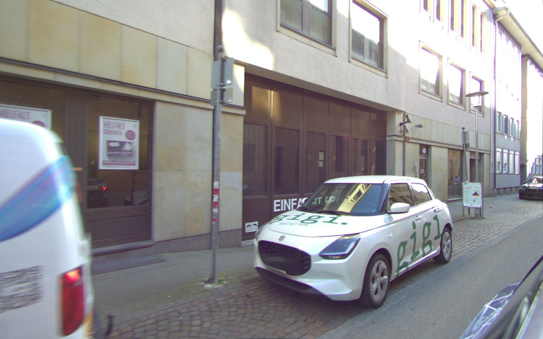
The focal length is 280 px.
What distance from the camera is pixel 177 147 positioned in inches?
217

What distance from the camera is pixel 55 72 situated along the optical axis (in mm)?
4188

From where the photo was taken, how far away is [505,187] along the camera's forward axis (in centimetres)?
1959

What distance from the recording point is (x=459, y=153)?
51.7ft

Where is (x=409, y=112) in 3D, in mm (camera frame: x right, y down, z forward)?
(5864, -2122, 11605)

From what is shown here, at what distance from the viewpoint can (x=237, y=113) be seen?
254 inches

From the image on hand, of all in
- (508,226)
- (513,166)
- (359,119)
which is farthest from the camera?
(513,166)

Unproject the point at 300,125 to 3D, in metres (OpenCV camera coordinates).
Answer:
(0.97, -1.15, 8.29)

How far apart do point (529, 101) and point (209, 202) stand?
1196 inches

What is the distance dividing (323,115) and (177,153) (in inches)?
202

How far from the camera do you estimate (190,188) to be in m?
5.70

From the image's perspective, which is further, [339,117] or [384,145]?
[384,145]

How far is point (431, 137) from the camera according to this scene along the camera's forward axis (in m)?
12.8

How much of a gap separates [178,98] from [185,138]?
76 cm

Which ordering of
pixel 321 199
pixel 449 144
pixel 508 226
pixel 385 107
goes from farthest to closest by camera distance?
1. pixel 449 144
2. pixel 385 107
3. pixel 508 226
4. pixel 321 199

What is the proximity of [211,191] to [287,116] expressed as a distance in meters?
3.21

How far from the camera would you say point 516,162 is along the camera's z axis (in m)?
21.3

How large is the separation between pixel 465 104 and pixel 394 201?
46.9ft

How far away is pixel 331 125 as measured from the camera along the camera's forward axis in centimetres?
916

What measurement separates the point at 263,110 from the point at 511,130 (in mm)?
22015

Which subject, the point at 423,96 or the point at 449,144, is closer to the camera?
the point at 423,96

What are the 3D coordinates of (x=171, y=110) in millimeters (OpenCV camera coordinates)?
(-1866, -1041, 5415)

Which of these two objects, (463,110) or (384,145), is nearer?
(384,145)
